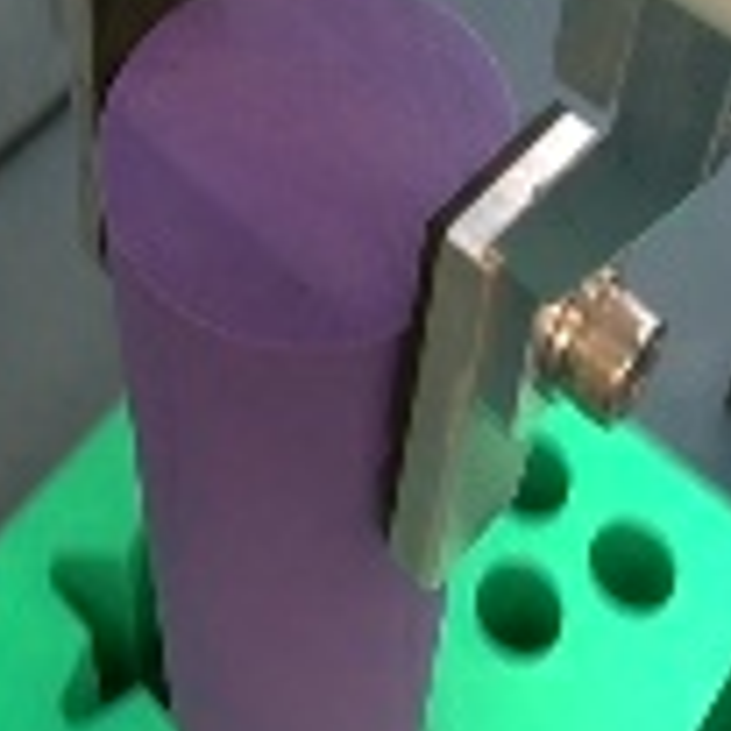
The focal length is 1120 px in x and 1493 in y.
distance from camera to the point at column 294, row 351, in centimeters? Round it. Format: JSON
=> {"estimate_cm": 12}
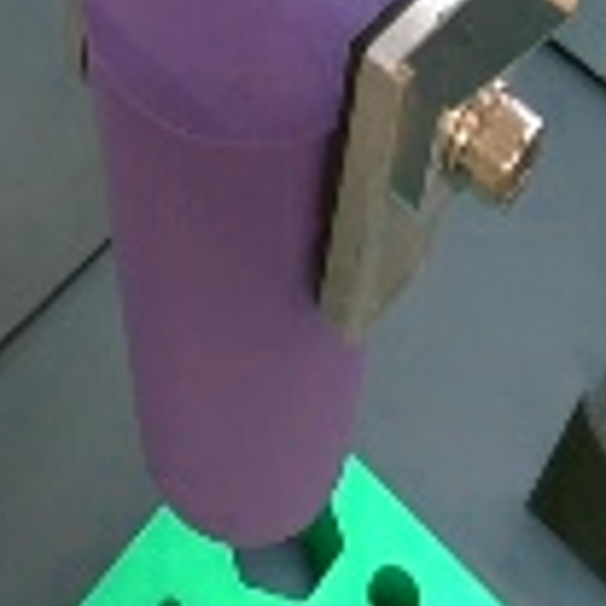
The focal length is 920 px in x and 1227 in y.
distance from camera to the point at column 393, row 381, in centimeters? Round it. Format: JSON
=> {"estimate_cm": 51}
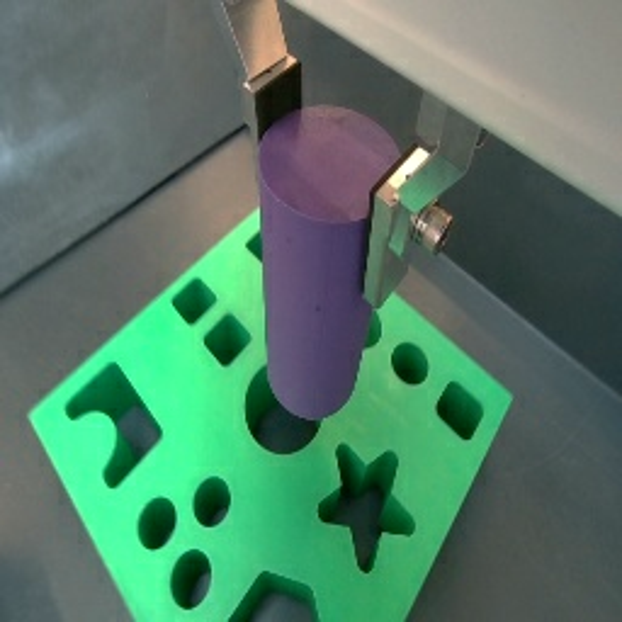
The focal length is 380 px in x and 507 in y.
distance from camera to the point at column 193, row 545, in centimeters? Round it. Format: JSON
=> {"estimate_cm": 21}
